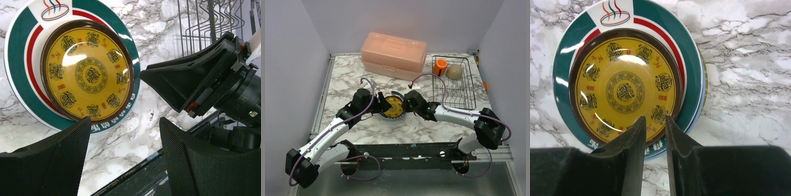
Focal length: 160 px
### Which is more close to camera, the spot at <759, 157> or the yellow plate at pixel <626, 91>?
The spot at <759, 157>

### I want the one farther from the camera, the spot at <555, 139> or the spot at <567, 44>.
The spot at <555, 139>

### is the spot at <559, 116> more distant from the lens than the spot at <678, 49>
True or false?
True

